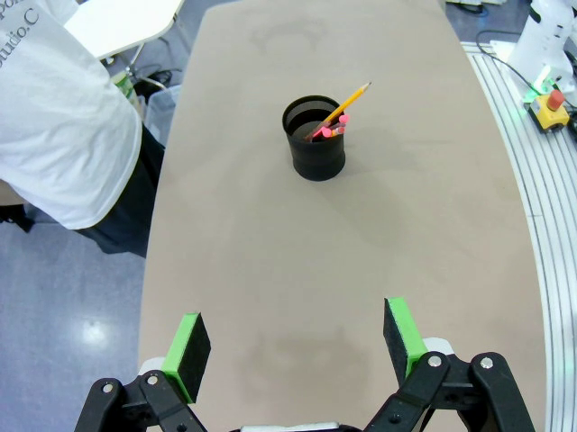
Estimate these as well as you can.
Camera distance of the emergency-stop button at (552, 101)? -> ~532 millimeters
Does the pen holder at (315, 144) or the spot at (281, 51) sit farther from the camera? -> the spot at (281, 51)
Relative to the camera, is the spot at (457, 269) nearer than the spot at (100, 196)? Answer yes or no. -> yes
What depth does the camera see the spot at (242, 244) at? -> ~476 millimeters
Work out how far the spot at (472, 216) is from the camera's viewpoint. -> ~433 millimeters
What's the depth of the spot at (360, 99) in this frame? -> ~537 millimeters
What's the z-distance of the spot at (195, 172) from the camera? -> ~536 millimeters
